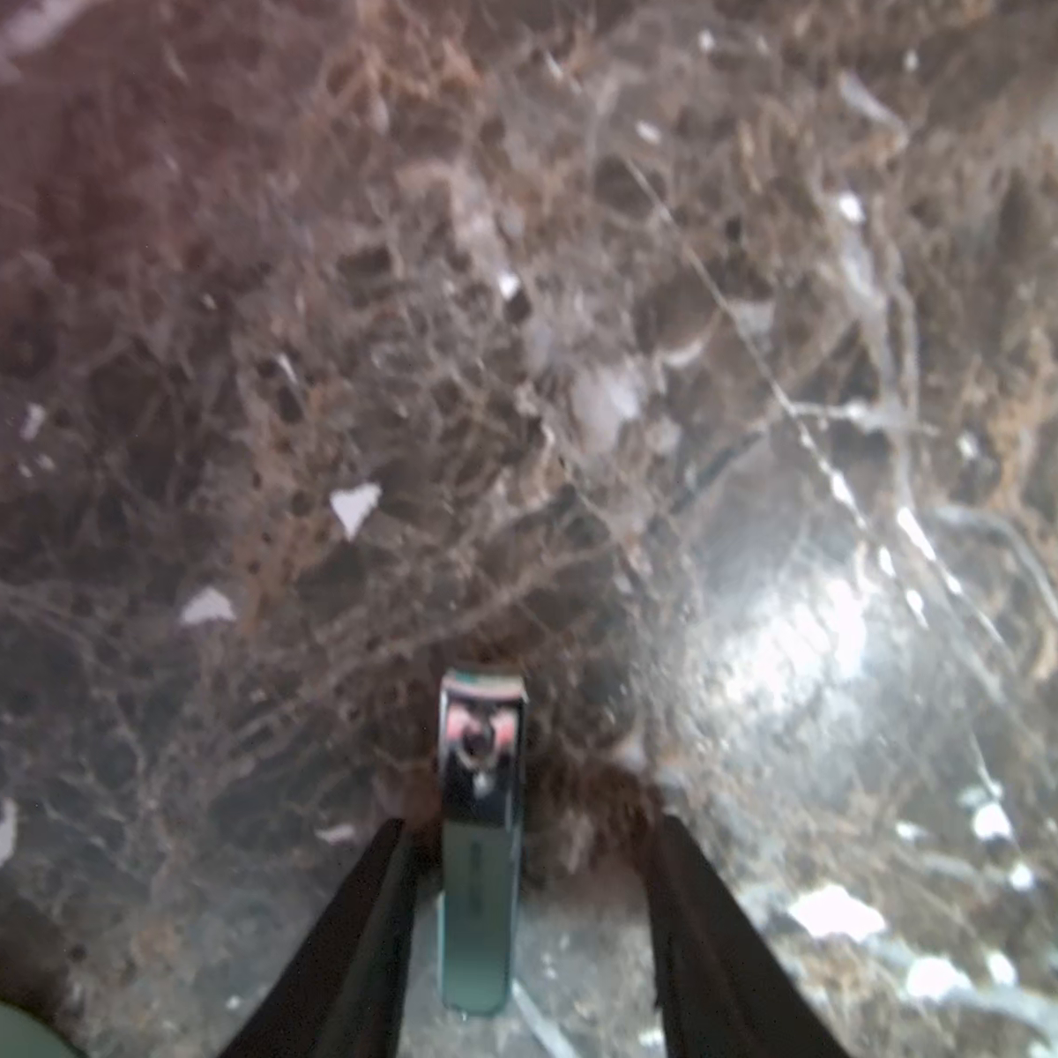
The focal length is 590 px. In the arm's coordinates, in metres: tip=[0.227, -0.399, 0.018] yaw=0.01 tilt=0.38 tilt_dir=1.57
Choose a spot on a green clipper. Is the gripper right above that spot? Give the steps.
Green clipper: at (478, 844)
Spot straight below the gripper: (526, 849)
Error right in the image ≈ -0.007 m
Error up in the image ≈ 0.005 m
Image right, in the arm's axes = (cos(yaw), sin(yaw)) = (cos(0.01), sin(0.01)) = (1.000, 0.010)
Image up, in the arm's axes = (-sin(yaw), cos(yaw)) = (-0.010, 1.000)
Move = error right × image right + error up × image up = -0.007 × (1.000, 0.010) + 0.005 × (-0.010, 1.000) = (-0.007, 0.005) m
Target = tip + move = (0.227, -0.399) + (-0.007, 0.005) = (0.220, -0.394) m
Length of the move = √((-0.007)² + 0.005²) = 0.009 m
Lined up (within 0.02 m)? 0.009 < 0.02, so yes
